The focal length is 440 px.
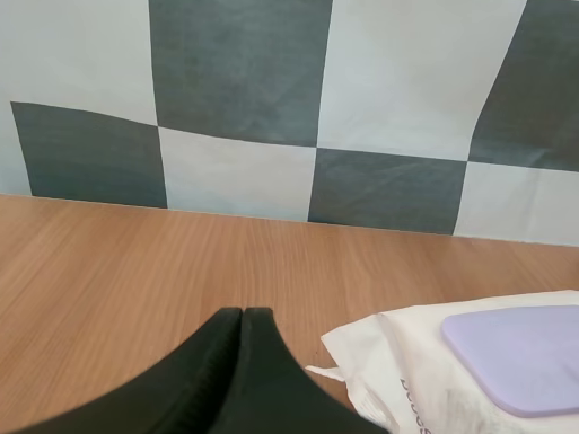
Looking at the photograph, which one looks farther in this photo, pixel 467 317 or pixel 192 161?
pixel 192 161

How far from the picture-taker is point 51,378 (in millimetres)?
267

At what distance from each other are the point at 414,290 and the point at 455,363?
0.173 metres

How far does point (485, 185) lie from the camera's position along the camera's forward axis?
1.473 ft

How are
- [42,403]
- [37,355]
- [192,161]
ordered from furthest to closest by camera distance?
[192,161], [37,355], [42,403]

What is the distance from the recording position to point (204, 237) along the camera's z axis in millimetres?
426

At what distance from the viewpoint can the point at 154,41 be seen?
39.3cm

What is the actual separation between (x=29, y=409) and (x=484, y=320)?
0.848 feet

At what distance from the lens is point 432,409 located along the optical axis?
20.1cm

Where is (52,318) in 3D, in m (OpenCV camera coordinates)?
(-0.169, 0.073, 0.312)

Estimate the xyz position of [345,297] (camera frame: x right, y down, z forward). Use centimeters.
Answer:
(4.7, 6.7, 36.1)

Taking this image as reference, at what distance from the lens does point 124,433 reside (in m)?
0.058

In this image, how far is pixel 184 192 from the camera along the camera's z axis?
46.3 centimetres

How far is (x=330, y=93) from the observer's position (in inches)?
16.24

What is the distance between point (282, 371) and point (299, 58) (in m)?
0.359

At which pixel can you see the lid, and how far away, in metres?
[546,356], 0.206 metres

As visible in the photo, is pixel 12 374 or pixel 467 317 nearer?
pixel 467 317

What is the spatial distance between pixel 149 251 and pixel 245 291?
0.103 meters
